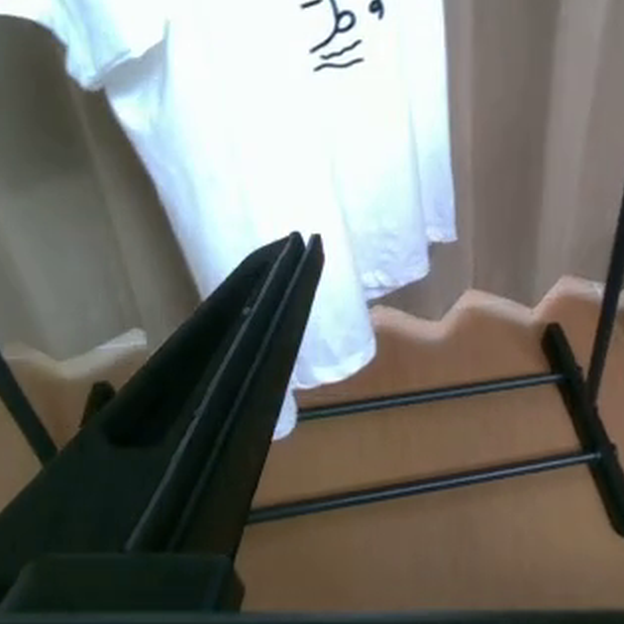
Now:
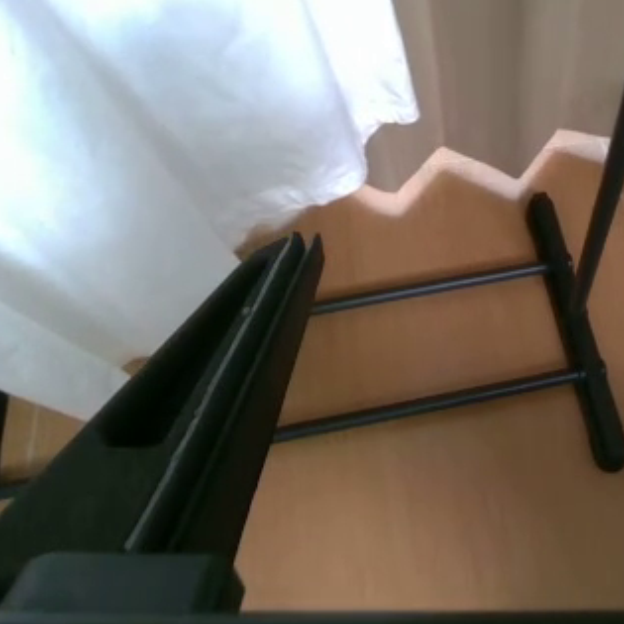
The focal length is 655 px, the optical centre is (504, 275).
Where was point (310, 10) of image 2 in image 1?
[419, 145]
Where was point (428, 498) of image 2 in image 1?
[468, 556]
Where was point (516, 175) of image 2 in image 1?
[530, 305]
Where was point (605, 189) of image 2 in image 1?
[610, 277]
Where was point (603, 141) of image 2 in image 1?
[598, 285]
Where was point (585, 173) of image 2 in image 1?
[587, 308]
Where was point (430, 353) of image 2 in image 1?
[466, 441]
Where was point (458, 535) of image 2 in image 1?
[495, 587]
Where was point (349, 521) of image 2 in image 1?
[398, 576]
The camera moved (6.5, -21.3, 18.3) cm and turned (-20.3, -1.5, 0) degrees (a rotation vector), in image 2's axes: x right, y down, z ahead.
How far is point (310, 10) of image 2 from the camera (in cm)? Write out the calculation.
Same point in image 1: (419, 145)
Lens distortion: small
With the camera's turn undone = (419, 145) rotated by (20.3, 1.5, 0) degrees = (425, -126)
Shift in y = -126 - 10 = -136 px
Pixels from centre = -126 - 275 = -401 px
Depth = (focal length * move down - pixels from centre * move ahead) / shift = (655 * (-21.3) - (-401) * 18.3) / (-136) = (-13951.5 - (-7338.3)) / (-136) = -6613.2 / (-136) = 48.6 cm
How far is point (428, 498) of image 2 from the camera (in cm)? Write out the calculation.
Same point in image 1: (468, 556)
Lens distortion: small
With the camera's turn undone = (468, 556) rotated by (20.3, 1.5, 0) degrees = (488, 308)
Shift in y = 308 - 498 = -190 px
Pixels from centre = 308 - 275 = 33 px
Depth = (focal length * move down - pixels from centre * move ahead) / shift = (655 * (-21.3) - 33 * 18.3) / (-190) = (-13951.5 - 603.9) / (-190) = -14555.4 / (-190) = 76.6 cm
